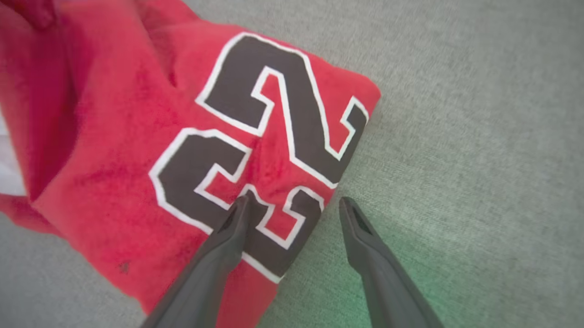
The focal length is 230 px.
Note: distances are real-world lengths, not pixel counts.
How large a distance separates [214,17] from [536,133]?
0.663 ft

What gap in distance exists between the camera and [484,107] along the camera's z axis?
116 mm

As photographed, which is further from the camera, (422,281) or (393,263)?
(422,281)

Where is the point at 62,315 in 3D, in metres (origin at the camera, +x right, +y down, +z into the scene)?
(-0.133, 0.088, 0.124)

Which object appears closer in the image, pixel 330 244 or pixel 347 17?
pixel 330 244

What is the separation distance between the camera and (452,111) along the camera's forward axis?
0.12m

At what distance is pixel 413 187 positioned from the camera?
109mm

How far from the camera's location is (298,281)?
0.11 m

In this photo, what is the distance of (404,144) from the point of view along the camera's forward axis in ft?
0.38

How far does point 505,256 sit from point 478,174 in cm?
3.8

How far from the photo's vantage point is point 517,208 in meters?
0.10

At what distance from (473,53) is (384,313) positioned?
147mm

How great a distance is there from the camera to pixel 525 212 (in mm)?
101

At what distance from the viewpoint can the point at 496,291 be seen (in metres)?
0.10

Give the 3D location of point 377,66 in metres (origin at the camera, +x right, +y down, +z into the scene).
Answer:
(0.050, -0.056, 0.129)

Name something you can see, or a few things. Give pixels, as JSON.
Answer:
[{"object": "red shirt", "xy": [105, 191]}]

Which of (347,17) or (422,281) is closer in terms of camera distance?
(422,281)

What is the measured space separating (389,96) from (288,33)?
0.07 m
